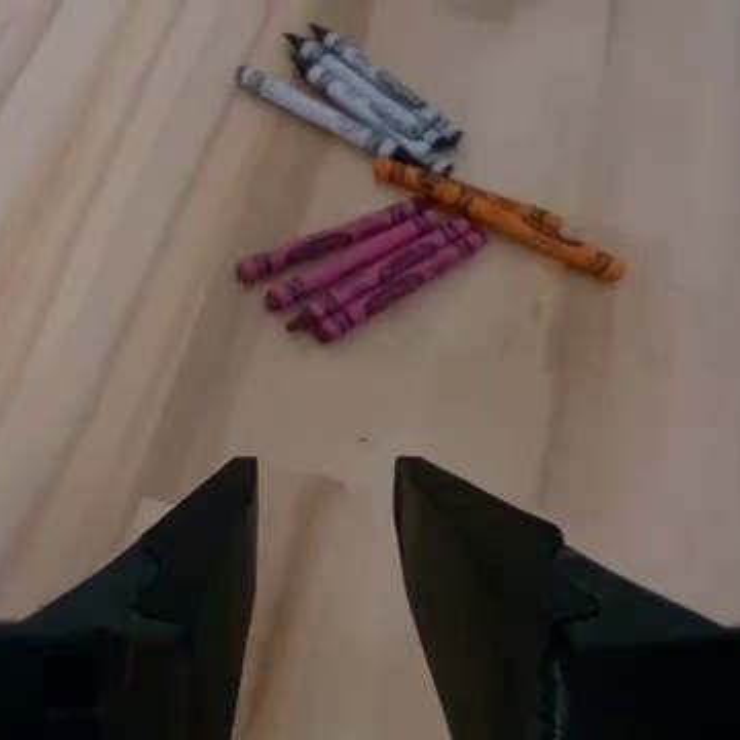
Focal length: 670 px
Scanning the image like a line of English text, which would you come to first, the orange crayon located at (504, 214) or the magenta crayon located at (325, 243)?
Answer: the magenta crayon
Relative to the gripper in the camera image, which side does the orange crayon located at (504, 214) occupy, left or right?
Answer: right
If you swept your eyes down from the top edge of the picture, which of the orange crayon located at (504, 214) or the grey-white crayon located at (270, 89) would you come to first?
Answer: the grey-white crayon
